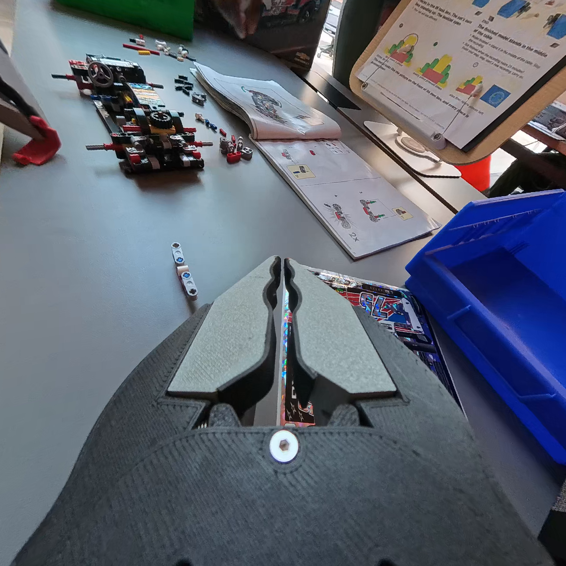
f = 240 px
Query: As seen in the photo, which lies farther from the camera: the stand at [459, 70] or the half-built brick car chassis at [137, 119]?
Result: stand
Query: Give the range difference of pixel [329, 69] relative to the open instruction booklet at [306, 153]. (Unit: millimeters)
Result: 583
Query: Which has more distance from the camera: the blue bin at [505, 306] or the shiny sticker sheet at [383, 306]?
Result: blue bin
Query: Please compute the straight-line distance between the shiny sticker sheet at [383, 306] and the half-built brick car chassis at [137, 119]. (Unit: millimeters)
Result: 315
Query: Which one is closer to the lens, pixel [506, 223] or pixel [515, 143], in this image?
Result: pixel [506, 223]
Query: Tell me the distance between the camera and pixel [120, 72]. (Unit: millimeters)
Result: 305
Query: Distance from camera to pixel [51, 83] minus distance to pixel [562, 433]: what is it? (Unit: millimeters)
Result: 139
Query: Report the depth value at pixel [27, 221]. (Unit: millimeters)
Result: 192
